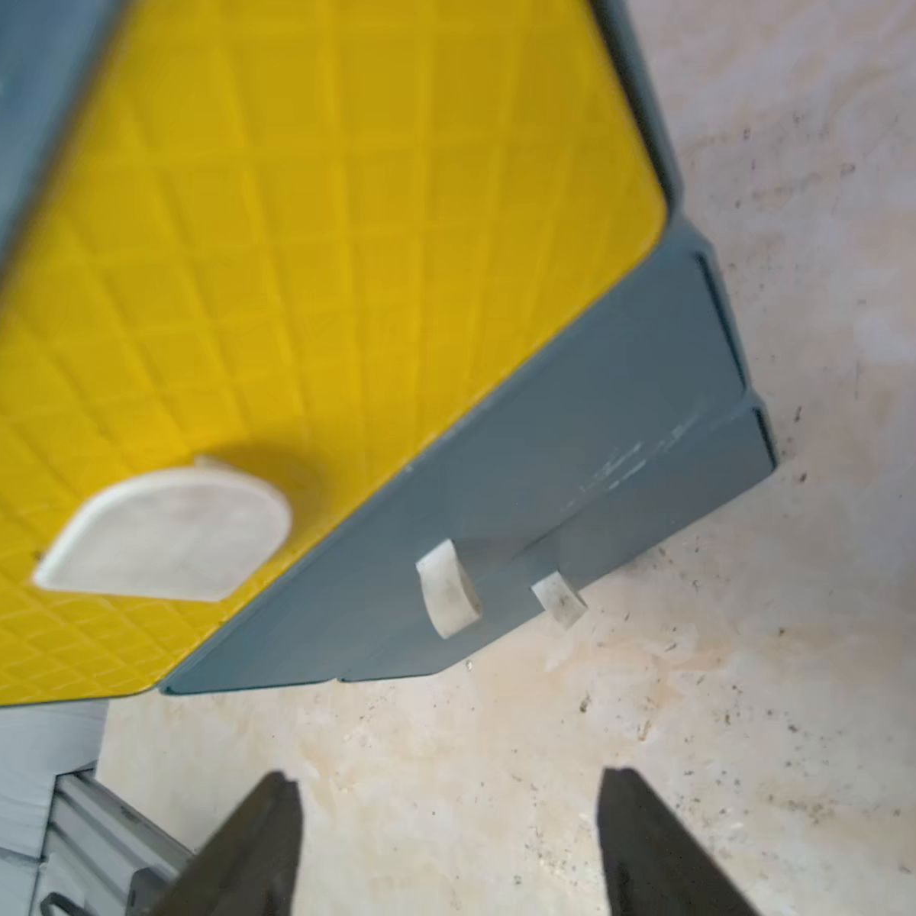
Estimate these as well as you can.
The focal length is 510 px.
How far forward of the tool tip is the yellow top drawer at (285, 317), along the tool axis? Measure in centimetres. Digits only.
0.7
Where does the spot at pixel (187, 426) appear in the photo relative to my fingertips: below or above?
Above
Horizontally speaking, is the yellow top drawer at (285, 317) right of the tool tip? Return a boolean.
False
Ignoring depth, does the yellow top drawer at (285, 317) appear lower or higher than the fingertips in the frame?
Higher
